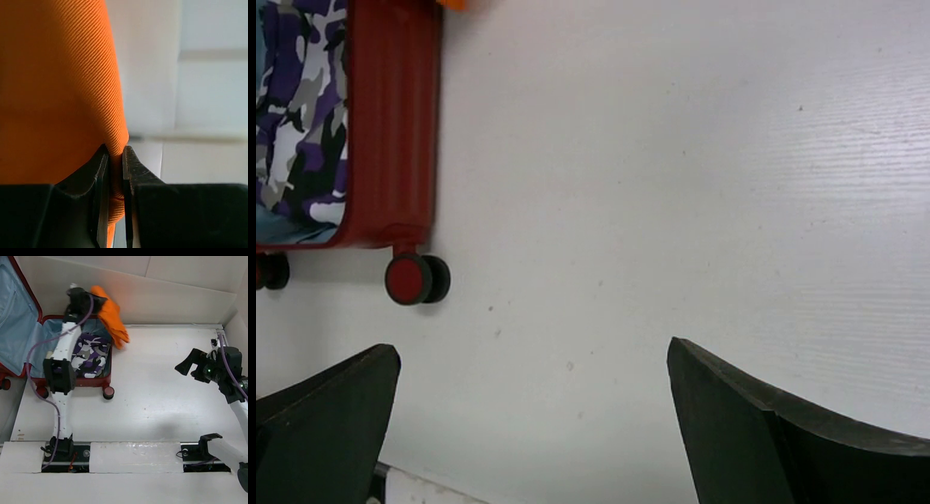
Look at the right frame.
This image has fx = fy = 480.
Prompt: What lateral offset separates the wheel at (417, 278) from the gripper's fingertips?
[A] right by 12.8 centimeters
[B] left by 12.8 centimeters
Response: B

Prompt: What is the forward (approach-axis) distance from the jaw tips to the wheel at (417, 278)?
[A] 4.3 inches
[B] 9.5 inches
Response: B

